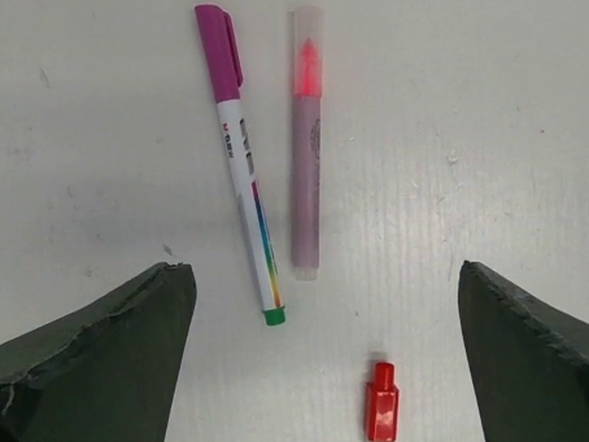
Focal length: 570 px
Q: Seen from the camera, does reaching the magenta cap at (x=213, y=17) from its left put the hand between the translucent pen cap at (x=308, y=13) and the magenta cap at (x=213, y=17)?
A: No
Q: Would it be wrong to say the gripper is to the left of the magenta cap at (x=213, y=17) in the wrist camera image?
A: Yes
